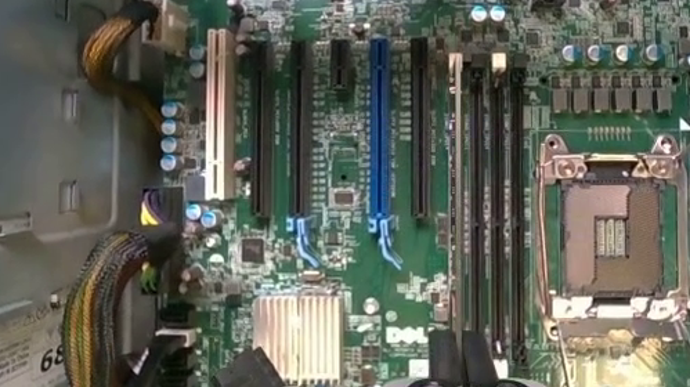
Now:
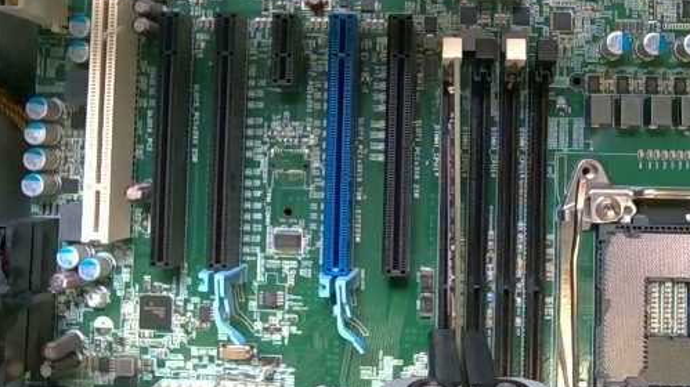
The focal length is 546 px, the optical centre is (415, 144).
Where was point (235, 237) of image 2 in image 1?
[308, 195]
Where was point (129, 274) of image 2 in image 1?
[233, 224]
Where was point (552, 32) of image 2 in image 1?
[525, 46]
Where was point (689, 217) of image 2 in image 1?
[624, 173]
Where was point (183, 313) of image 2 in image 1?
[272, 250]
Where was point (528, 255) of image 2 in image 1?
[512, 202]
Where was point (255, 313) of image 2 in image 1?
[322, 248]
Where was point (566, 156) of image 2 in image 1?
[537, 133]
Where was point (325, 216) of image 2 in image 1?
[371, 178]
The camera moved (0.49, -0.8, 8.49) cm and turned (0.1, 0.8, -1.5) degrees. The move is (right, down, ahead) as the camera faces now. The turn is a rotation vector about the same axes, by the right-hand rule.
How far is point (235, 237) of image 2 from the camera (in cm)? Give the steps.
In image 1: (308, 195)
Lens distortion: small
Without the rotation = (308, 195) rotated by (-0.1, -0.8, 1.5) degrees = (299, 193)
Parallax in x = 299 - 235 = 64 px
Pixels from centre = 299 - 415 = -116 px
Depth = (focal length · move right - pixels from centre · move ahead) / parallax = (546 · 0.49 - (-116) · 8.49) / 64 = (267.54 - (-984.84)) / 64 = 1252.38 / 64 = 19.6 cm
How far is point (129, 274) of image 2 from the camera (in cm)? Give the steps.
In image 1: (233, 224)
Lens distortion: small
Without the rotation = (233, 224) rotated by (-0.1, -0.8, 1.5) degrees = (222, 220)
Parallax in x = 222 - 129 = 93 px
Pixels from centre = 222 - 415 = -193 px
Depth = (focal length · move right - pixels from centre · move ahead) / parallax = (546 · 0.49 - (-193) · 8.49) / 93 = (267.54 - (-1638.57)) / 93 = 1906.11 / 93 = 20.5 cm
